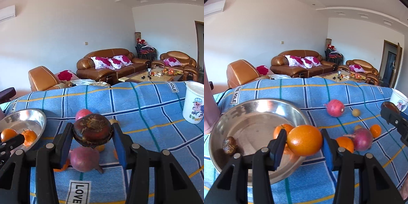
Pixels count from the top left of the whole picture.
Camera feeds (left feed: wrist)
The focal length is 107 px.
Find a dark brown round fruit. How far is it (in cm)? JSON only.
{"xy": [92, 130], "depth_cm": 9.8}
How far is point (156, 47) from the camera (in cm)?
313.8
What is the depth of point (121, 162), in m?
0.067
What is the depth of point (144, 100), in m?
0.292
